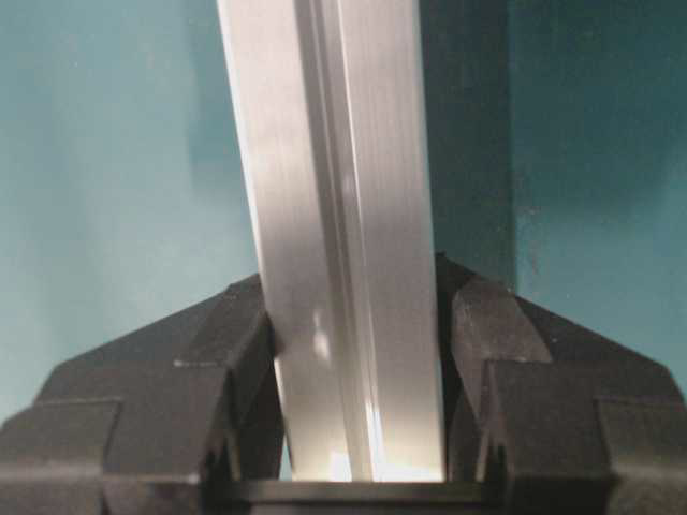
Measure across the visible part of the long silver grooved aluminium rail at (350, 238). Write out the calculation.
Actual size ≈ 2.9 cm
Endpoints: (256, 244), (430, 234)
Size in pixels = √((430 − 256)² + (244 − 234)²) = 174 px
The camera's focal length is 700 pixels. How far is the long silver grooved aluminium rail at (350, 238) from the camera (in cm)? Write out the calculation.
Depth = focal length × actual size ÷ size in pixels = 700 × 2.9 ÷ 174 = 11.7 cm
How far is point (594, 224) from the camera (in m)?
0.177
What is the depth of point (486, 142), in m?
0.170
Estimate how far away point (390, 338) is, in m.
0.120
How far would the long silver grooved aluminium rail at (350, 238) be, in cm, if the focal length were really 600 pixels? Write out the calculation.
Depth = focal length × actual size ÷ size in pixels = 600 × 2.9 ÷ 174 = 10.0 cm
